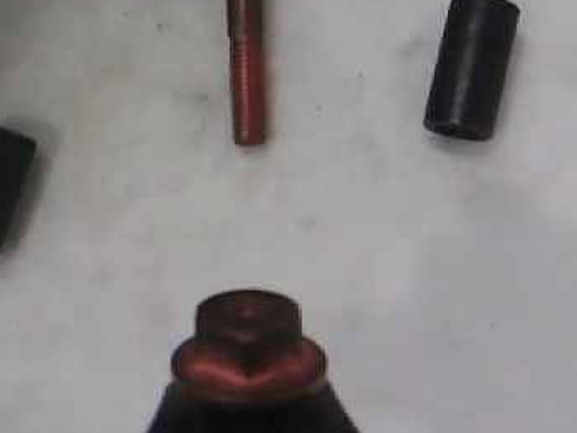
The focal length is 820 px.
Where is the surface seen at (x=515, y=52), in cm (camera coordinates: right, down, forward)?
(6.0, -4.3, 22.2)

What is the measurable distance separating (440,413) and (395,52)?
0.314ft

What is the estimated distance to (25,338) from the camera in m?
0.224

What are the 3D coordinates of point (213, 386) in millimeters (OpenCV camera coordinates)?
(-9, 21, 100)

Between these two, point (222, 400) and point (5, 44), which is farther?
point (5, 44)

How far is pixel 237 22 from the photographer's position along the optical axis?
0.719 ft

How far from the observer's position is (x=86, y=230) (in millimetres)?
226

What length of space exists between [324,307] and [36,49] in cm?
10.9

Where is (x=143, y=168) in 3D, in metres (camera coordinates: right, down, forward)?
(-0.040, -0.013, 0.226)

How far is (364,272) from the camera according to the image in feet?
0.722

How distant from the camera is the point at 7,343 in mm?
224

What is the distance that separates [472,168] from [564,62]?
37 millimetres

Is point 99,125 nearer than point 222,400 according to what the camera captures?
No

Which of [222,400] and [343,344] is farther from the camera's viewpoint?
[343,344]

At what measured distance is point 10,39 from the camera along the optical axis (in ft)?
0.758

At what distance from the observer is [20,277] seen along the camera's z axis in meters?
0.226

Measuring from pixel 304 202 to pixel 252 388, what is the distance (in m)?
0.126

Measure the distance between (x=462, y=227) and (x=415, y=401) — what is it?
0.047 meters

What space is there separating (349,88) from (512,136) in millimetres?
44

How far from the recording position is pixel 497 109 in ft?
0.697

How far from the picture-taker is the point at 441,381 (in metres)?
0.217
